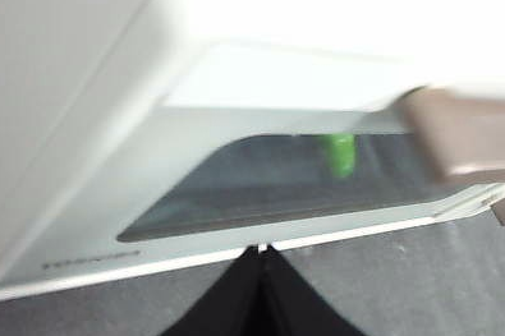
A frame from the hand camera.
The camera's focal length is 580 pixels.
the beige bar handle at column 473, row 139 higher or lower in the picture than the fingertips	Higher.
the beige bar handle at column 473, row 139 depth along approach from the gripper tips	46 millimeters.
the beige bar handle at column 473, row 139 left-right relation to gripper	Right.
